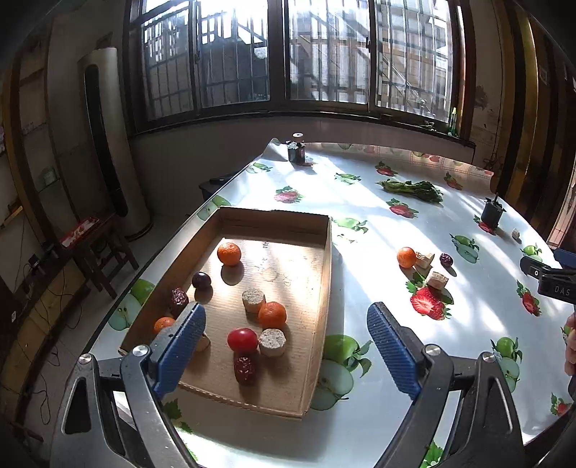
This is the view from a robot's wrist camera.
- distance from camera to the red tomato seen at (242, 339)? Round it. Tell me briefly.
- Roughly 20 cm from the viewpoint.
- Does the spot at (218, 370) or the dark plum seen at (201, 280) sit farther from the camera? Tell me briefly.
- My answer is the dark plum seen at (201, 280).
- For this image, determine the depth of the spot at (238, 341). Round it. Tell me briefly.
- Estimated at 20 cm.
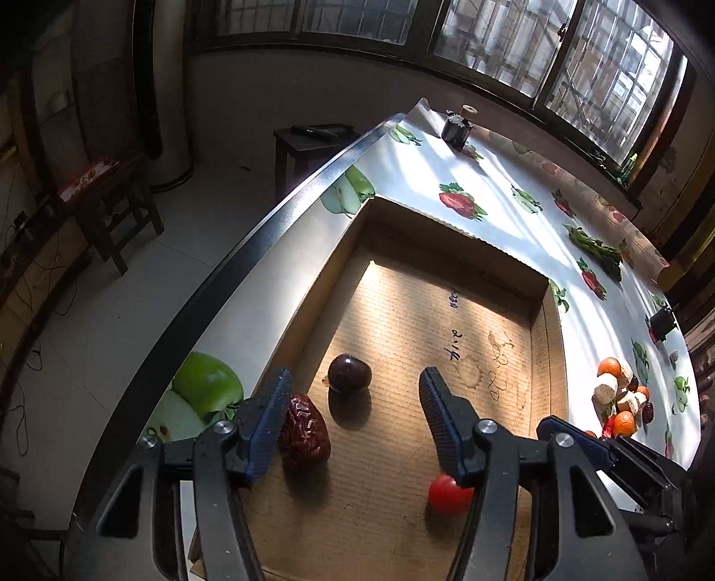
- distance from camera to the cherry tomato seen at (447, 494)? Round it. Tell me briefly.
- Roughly 12 cm from the viewpoint.
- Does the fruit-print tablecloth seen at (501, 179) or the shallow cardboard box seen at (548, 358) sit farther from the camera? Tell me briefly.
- My answer is the fruit-print tablecloth.
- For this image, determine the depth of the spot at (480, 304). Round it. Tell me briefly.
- Estimated at 24 cm.
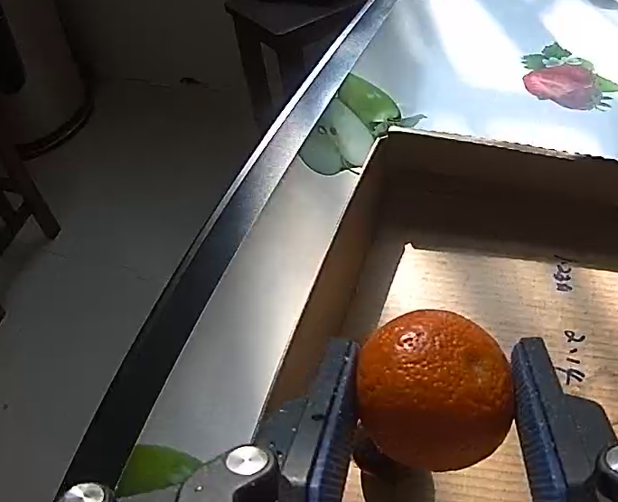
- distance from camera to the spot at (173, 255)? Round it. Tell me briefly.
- Roughly 135 cm from the viewpoint.
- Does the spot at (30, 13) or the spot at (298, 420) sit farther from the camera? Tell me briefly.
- My answer is the spot at (30, 13).
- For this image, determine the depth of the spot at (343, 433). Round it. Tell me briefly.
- Estimated at 10 cm.
